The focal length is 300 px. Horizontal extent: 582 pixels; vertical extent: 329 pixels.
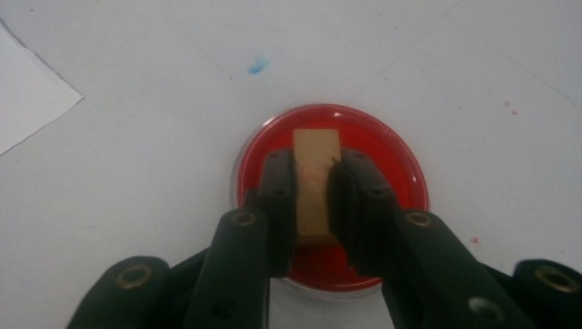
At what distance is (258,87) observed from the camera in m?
0.15

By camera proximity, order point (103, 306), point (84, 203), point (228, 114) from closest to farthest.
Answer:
point (103, 306) < point (84, 203) < point (228, 114)

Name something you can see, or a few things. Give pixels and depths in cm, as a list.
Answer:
- tan wooden block (316, 180): 9.9 cm
- round red dish (405, 180): 12.3 cm

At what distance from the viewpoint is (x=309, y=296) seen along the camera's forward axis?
0.12m

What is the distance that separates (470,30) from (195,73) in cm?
16.5

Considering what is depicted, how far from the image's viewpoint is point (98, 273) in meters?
0.11

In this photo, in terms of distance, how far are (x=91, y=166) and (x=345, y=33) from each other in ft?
0.47

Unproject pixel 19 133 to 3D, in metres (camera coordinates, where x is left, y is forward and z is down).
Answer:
(0.115, 0.126, -0.014)

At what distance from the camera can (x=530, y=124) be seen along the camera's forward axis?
160 millimetres

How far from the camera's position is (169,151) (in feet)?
0.43

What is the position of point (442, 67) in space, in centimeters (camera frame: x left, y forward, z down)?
(-8.6, 16.7, -5.5)

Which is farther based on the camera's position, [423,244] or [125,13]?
[125,13]

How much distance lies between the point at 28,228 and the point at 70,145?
36 millimetres

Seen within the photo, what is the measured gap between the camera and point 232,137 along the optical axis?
5.39 inches

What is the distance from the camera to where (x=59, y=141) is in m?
0.13

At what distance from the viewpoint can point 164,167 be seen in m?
0.13

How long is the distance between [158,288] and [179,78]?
0.376 ft

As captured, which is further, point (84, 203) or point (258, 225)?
point (84, 203)
